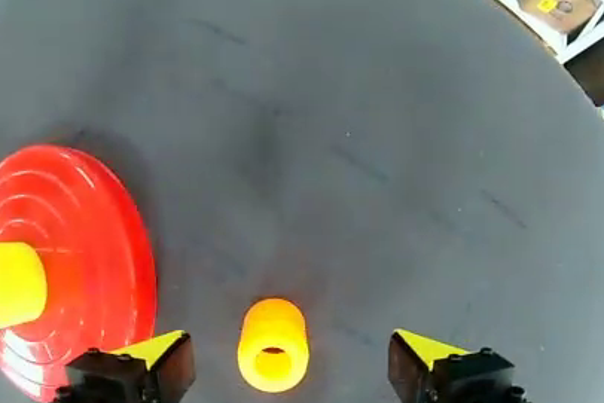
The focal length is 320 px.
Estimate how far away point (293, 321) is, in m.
0.140
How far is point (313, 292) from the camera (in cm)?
17.1
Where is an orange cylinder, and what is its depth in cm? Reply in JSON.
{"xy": [272, 342], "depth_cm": 11.6}
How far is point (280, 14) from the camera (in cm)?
17.8
